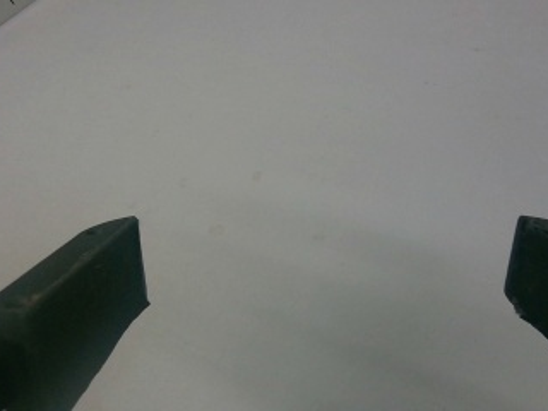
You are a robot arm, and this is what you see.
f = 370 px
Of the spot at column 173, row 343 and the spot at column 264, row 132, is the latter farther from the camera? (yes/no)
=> yes
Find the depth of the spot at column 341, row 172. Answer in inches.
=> 9 in
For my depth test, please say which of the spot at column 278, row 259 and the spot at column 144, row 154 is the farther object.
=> the spot at column 144, row 154
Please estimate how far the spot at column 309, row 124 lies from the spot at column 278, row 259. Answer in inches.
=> 4 in
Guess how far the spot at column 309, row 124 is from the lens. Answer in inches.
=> 10 in
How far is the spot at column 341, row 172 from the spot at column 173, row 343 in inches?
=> 5 in
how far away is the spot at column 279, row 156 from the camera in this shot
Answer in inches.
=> 9 in
